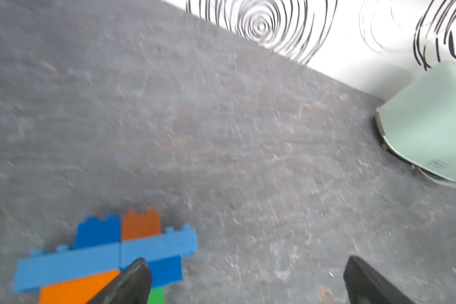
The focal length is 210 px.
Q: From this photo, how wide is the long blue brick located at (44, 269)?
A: Around 2.6 cm
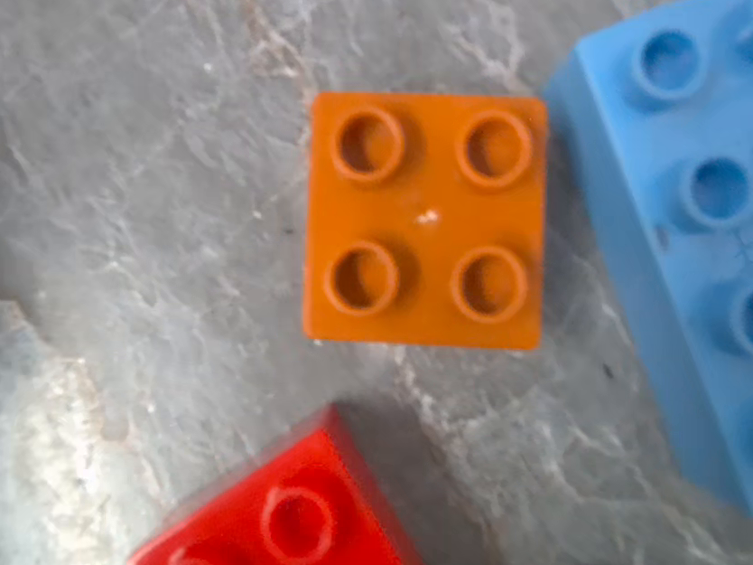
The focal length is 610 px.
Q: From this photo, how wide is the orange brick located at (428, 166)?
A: Around 3.1 cm
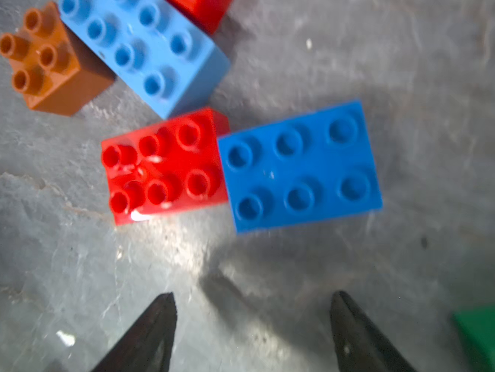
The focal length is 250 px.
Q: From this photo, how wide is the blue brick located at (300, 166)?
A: Around 3.2 cm
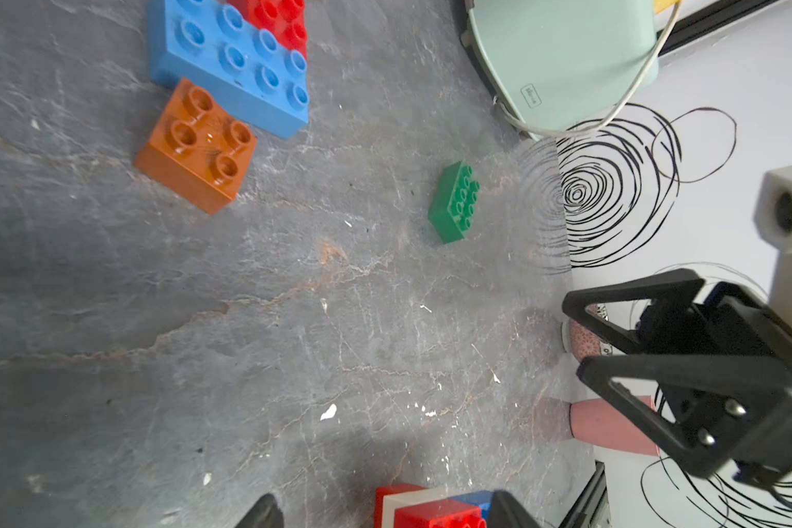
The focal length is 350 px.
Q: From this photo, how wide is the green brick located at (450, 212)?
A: Around 3.5 cm
